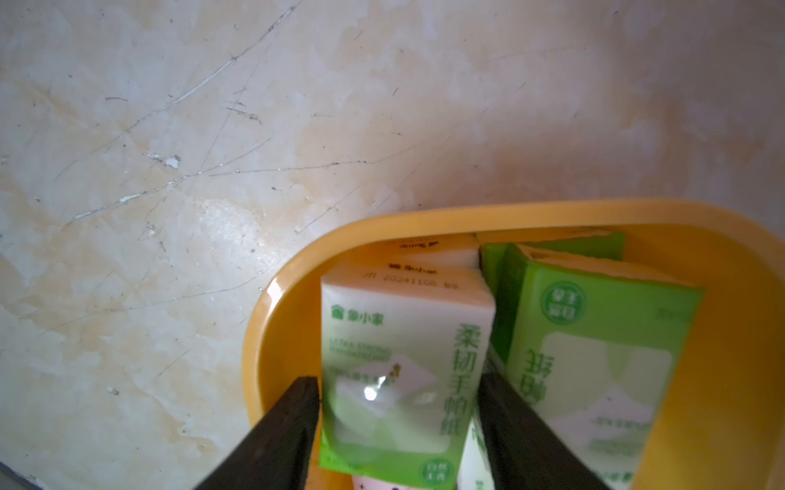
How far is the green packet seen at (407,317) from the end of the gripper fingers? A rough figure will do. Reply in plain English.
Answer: Straight-line range from the fingertips to the green packet seen at (407,317): 0.03 meters.
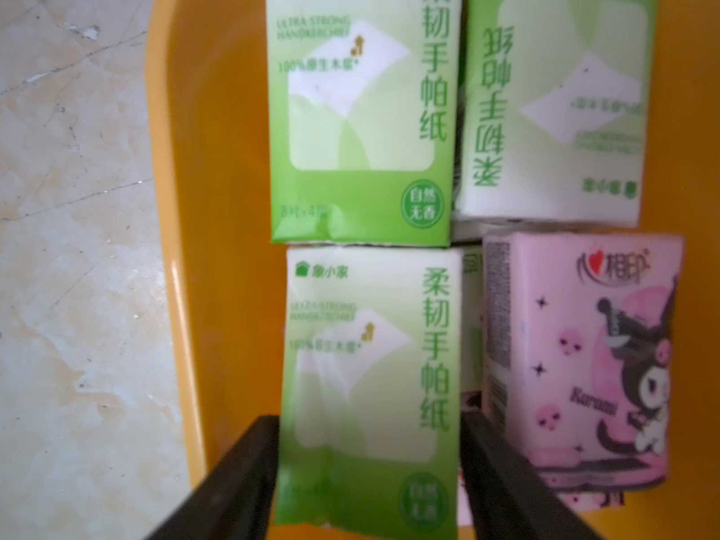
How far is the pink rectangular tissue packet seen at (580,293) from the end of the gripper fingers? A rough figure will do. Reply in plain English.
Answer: Straight-line range from the fingertips to the pink rectangular tissue packet seen at (580,293): 0.08 meters.
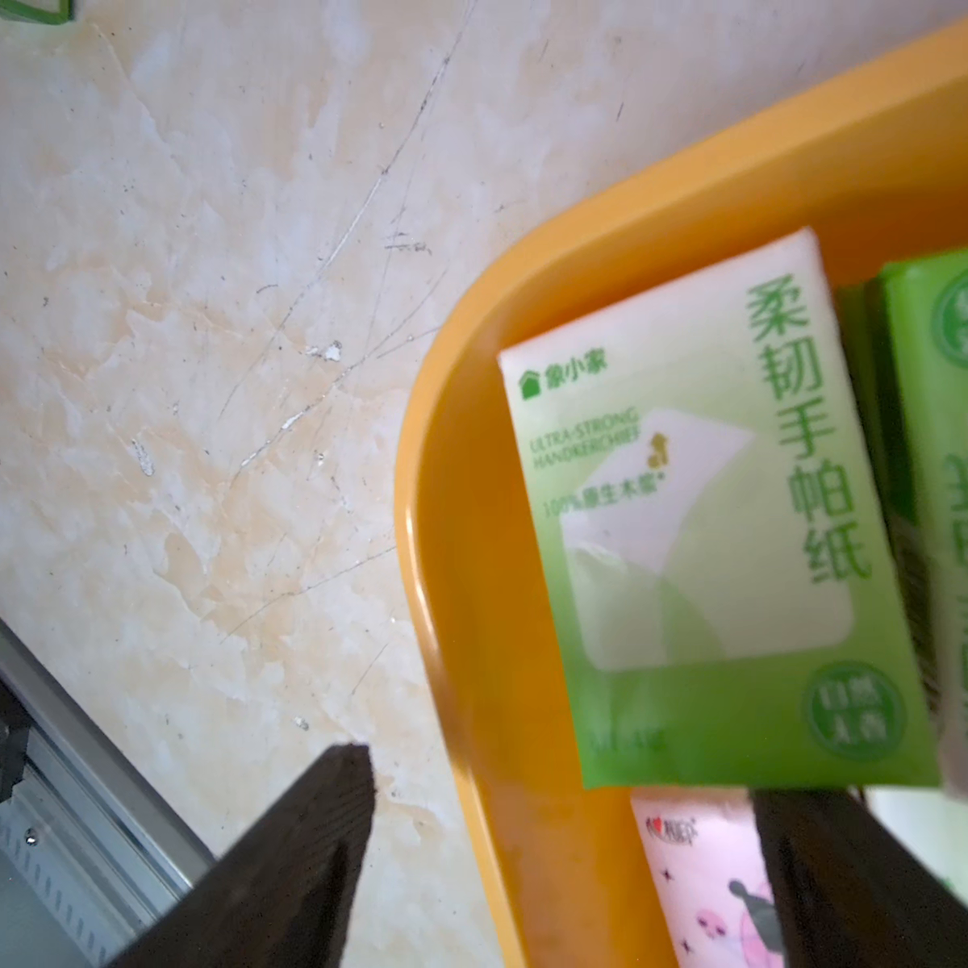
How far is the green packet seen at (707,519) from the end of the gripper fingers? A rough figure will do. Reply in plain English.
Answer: Straight-line range from the fingertips to the green packet seen at (707,519): 0.05 meters.
